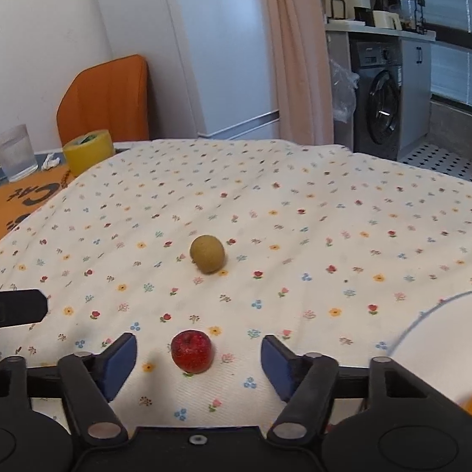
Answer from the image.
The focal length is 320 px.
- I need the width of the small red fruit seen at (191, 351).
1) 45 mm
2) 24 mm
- 2)
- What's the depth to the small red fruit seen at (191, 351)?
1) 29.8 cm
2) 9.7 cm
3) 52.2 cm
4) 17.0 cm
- 4)
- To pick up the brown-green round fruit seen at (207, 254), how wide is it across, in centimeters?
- 2.5 cm
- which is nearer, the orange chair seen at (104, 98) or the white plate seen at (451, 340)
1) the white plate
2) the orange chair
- 1)
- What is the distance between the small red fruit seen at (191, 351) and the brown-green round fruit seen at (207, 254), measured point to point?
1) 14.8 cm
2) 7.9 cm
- 2)
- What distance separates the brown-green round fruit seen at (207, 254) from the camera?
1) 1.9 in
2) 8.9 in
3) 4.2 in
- 2)
